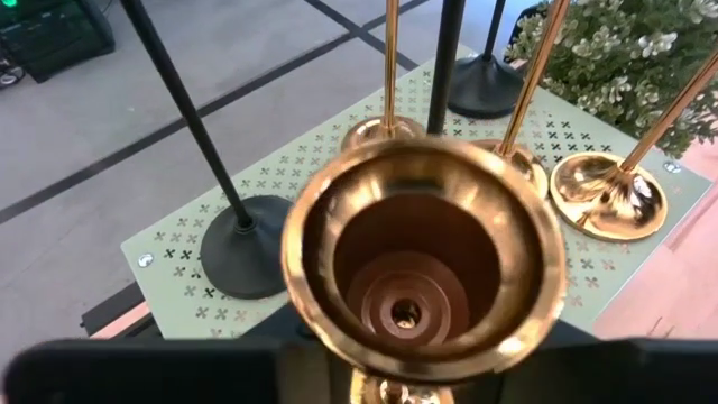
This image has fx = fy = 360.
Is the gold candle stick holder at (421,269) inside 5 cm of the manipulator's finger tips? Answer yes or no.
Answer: Yes.
